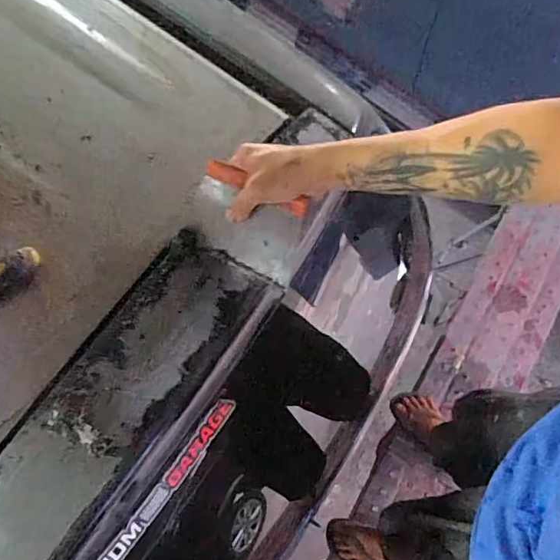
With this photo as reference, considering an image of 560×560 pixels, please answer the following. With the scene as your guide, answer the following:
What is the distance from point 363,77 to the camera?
2.510 m

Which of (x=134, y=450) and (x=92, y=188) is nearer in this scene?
(x=134, y=450)

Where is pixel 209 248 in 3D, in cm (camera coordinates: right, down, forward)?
(-8.1, -3.2, 58.7)

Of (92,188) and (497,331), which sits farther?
(497,331)

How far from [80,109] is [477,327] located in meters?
1.160

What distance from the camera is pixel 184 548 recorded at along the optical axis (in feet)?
3.432

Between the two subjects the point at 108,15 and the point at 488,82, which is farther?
the point at 488,82

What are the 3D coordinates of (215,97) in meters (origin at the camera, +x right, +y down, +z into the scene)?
(-0.084, -0.226, 0.682)

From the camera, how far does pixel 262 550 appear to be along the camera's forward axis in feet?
3.500

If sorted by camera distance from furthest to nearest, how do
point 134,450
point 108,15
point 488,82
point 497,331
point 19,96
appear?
1. point 488,82
2. point 497,331
3. point 108,15
4. point 19,96
5. point 134,450

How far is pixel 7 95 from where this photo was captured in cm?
64.9

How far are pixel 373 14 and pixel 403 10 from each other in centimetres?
13.3

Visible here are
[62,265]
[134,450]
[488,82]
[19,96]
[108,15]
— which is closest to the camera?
[134,450]

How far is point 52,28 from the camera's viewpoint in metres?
0.699

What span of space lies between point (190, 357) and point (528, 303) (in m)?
1.245

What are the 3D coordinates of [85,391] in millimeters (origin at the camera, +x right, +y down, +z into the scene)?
(-209, 121, 523)

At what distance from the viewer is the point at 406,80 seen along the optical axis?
7.986 ft

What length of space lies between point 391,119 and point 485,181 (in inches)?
88.56

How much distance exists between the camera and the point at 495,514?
509mm

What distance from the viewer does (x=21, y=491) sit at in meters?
0.490

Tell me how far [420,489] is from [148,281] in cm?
101.2

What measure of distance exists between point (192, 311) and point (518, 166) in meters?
0.345

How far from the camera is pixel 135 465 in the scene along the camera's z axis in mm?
514
